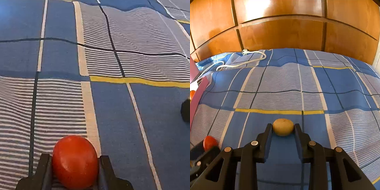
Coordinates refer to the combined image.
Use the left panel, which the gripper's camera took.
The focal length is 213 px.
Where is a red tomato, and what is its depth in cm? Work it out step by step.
Location: (75, 167)
Opposite edges: (52, 163), (98, 163)
Size in the image = 98 - 52 = 46 px
Physical size: about 2.5 cm
Depth = focal length * physical size / size in the image = 213 * 2.5 / 46 = 11.6 cm
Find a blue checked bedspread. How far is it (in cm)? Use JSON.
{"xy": [13, 58], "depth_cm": 18.5}
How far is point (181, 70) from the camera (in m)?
0.21
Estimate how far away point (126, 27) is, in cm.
24.6
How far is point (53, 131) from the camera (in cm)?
14.1
